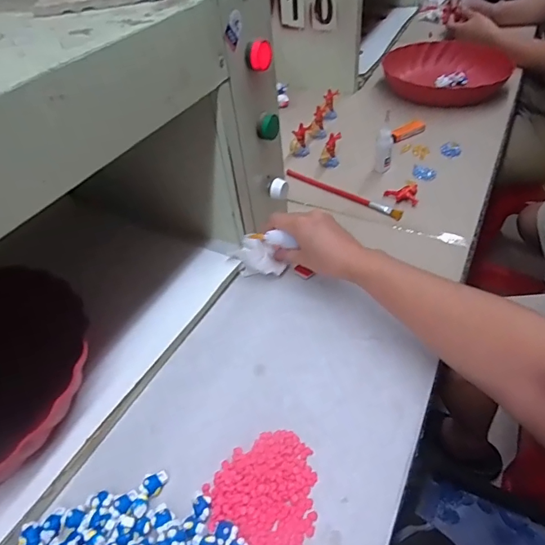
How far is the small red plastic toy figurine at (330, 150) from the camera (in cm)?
67.9
